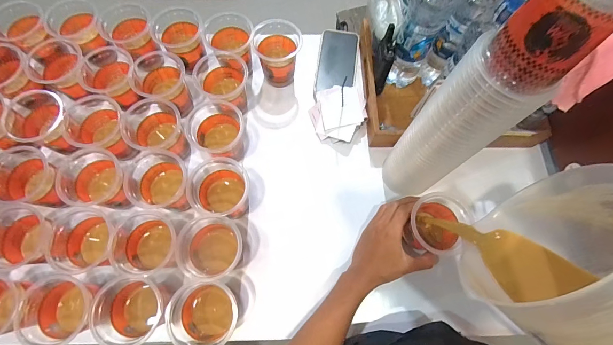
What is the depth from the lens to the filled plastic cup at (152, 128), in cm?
53.5
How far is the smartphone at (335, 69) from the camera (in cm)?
66.0
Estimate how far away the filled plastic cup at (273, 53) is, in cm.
59.2
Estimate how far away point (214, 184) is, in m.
0.47
